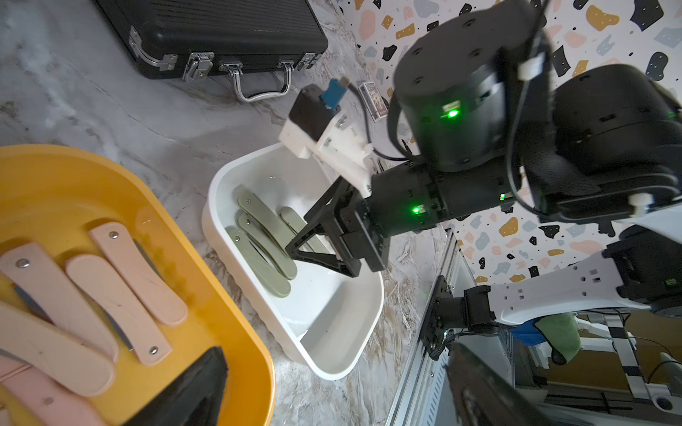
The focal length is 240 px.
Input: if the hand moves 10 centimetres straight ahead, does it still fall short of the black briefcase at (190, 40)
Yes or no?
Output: yes
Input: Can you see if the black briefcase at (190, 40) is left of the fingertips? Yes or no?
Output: yes
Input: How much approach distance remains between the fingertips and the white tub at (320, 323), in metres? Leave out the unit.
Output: 0.170
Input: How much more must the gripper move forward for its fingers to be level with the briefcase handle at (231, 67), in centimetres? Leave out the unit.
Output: 28.2
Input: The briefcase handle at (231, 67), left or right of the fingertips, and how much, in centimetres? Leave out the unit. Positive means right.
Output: -13.1
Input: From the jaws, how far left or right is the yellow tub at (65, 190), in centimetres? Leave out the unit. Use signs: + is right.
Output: -19.9
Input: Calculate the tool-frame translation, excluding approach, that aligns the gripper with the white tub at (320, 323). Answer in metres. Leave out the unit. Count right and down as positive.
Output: [-0.022, 0.174]
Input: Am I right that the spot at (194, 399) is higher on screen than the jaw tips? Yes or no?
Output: no
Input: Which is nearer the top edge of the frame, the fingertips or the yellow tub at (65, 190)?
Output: the yellow tub at (65, 190)
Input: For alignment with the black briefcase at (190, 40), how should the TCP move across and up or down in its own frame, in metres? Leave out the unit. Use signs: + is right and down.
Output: [-0.144, -0.131]
